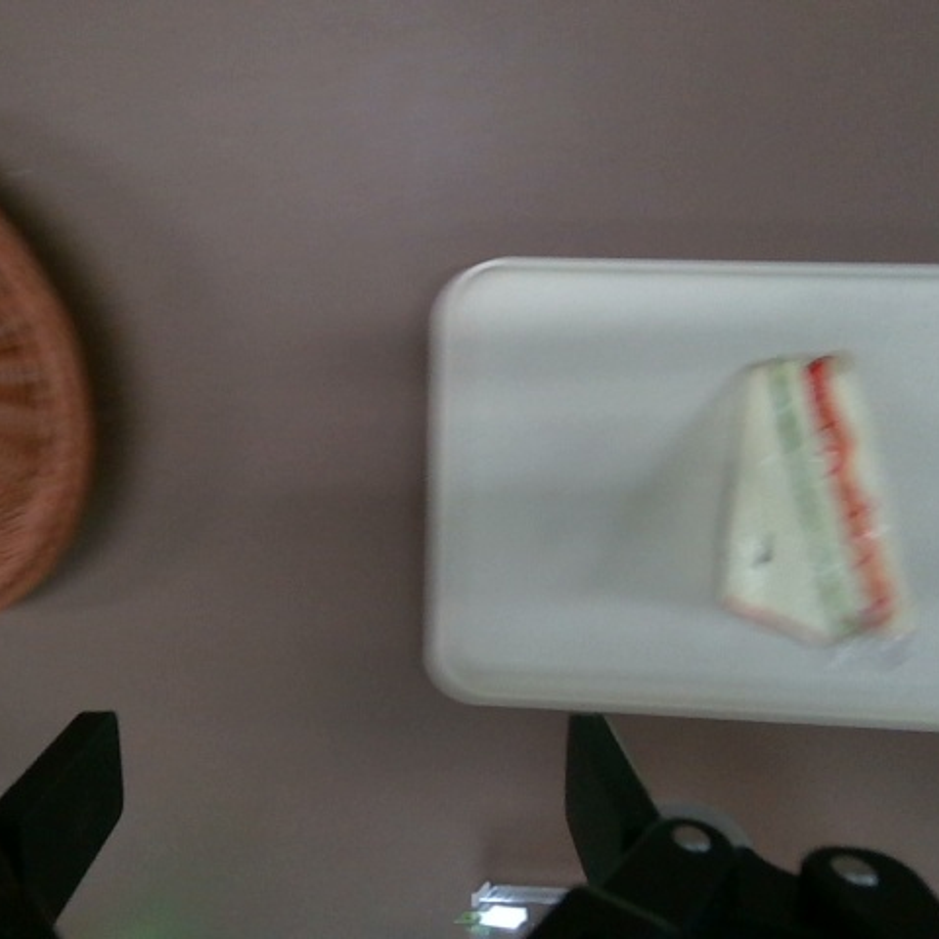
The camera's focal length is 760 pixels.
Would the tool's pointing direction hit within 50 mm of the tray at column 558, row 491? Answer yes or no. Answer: no
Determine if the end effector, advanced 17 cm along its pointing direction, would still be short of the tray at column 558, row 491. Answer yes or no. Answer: yes
